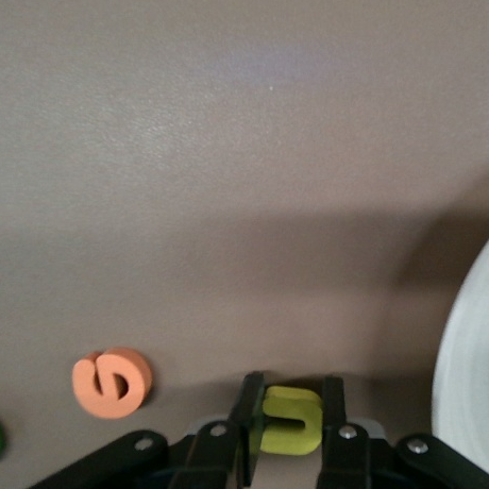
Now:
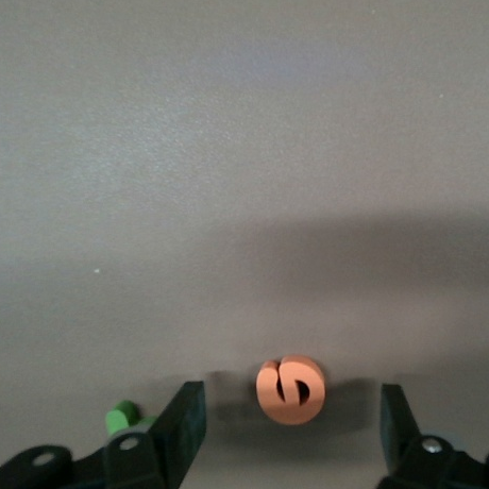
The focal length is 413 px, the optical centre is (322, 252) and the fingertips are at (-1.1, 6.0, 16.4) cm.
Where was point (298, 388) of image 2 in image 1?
[115, 381]
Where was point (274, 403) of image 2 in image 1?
[92, 396]
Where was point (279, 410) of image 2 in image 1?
[96, 403]
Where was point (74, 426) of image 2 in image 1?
out of view
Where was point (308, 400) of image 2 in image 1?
[127, 394]
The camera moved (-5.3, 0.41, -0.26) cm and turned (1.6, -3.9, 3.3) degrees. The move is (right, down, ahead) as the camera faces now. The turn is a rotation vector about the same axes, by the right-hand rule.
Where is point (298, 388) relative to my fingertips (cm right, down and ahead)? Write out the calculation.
In image 1: (115, 381)
Lens distortion: small
With the camera's turn undone = (115, 381) rotated by (-1.6, 3.9, -3.3) degrees = (155, 400)
Shift in x = 155 - 298 = -143 px
Pixels from centre = 155 - 322 = -167 px
Depth = (focal length * move right - pixels from centre * move ahead) / shift = (413 * (-5.3) - (-167) * (-0.26)) / (-143) = (-2188.9 - 43.42) / (-143) = -2232.32 / (-143) = 15.6 cm
Right of the camera = (x - centre x) * depth / focal length = (298 - 322) * 15.6 / 413 = -0.9 cm
Down from the camera = (y - centre y) * depth / focal length = (388 - 252) * 15.6 / 413 = 5.1 cm
From the fingertips = (right, down, depth) - fingertips = (-0.9, 5.1, 15.6) - (-1.1, 6.0, 16.4) = (0.2, -0.9, -0.8) cm
Is that point where the fingertips would close? yes
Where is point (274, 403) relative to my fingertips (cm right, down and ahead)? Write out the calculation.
In image 1: (92, 396)
Lens distortion: small
With the camera's turn undone = (92, 396) rotated by (-1.6, 3.9, -3.3) degrees = (134, 416)
Shift in x = 134 - 274 = -140 px
Pixels from centre = 134 - 322 = -188 px
Depth = (focal length * move right - pixels from centre * move ahead) / shift = (413 * (-5.3) - (-188) * (-0.26)) / (-140) = (-2188.9 - 48.88) / (-140) = -2237.78 / (-140) = 16.0 cm
Right of the camera = (x - centre x) * depth / focal length = (274 - 322) * 16.0 / 413 = -1.9 cm
Down from the camera = (y - centre y) * depth / focal length = (403 - 252) * 16.0 / 413 = 5.8 cm
From the fingertips = (right, down, depth) - fingertips = (-1.9, 5.8, 16.0) - (-1.1, 6.0, 16.4) = (-0.8, -0.2, -0.4) cm
Is that point where the fingertips would close? yes
